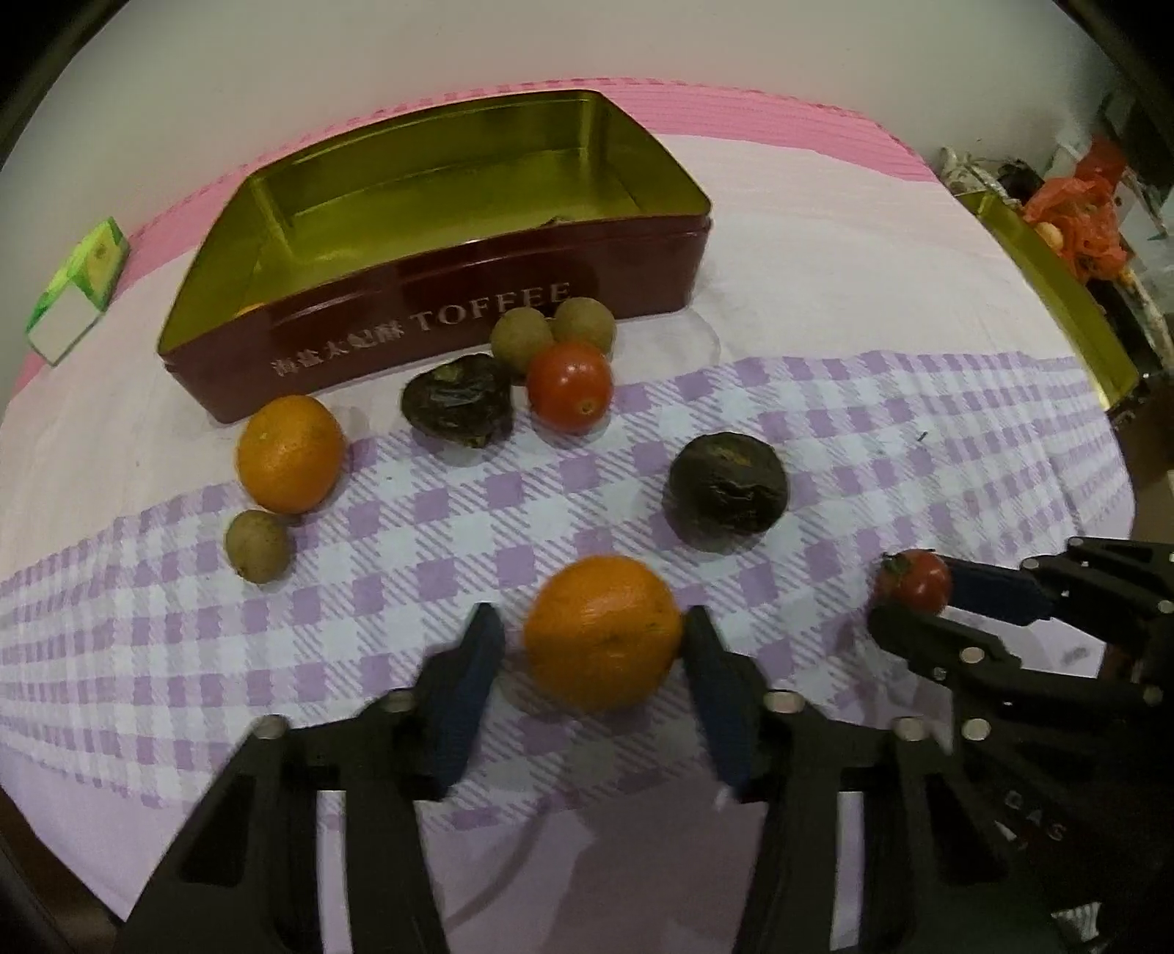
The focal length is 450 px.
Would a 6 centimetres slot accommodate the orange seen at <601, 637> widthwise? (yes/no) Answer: Yes.
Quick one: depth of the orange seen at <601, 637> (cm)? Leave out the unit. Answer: 10.3
